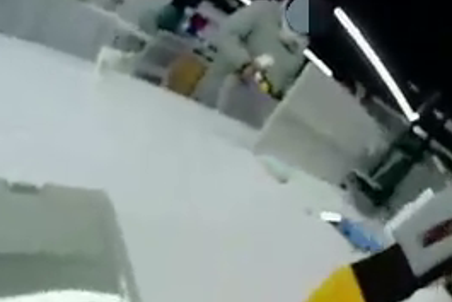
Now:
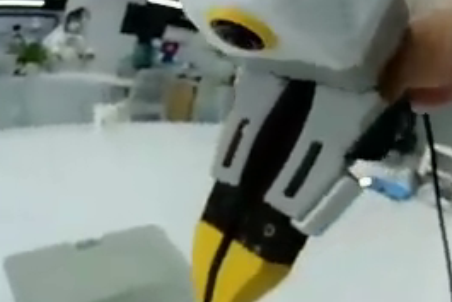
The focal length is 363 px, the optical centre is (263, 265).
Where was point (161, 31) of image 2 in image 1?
[196, 2]
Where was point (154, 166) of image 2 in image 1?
[133, 128]
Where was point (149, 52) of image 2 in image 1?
[178, 17]
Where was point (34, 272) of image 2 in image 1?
out of view
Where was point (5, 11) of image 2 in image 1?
out of view
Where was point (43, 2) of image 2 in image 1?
out of view
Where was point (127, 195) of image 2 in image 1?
[93, 147]
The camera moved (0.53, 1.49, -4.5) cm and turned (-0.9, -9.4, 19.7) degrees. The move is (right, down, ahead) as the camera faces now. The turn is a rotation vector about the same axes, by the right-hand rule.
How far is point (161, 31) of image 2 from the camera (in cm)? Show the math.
Match in image 1: (196, 2)
Lens distortion: too large to triangulate
Depth ≈ 319.5 cm
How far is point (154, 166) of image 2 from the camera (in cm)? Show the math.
Match in image 1: (133, 128)
Lens distortion: too large to triangulate
Depth ≈ 77.7 cm
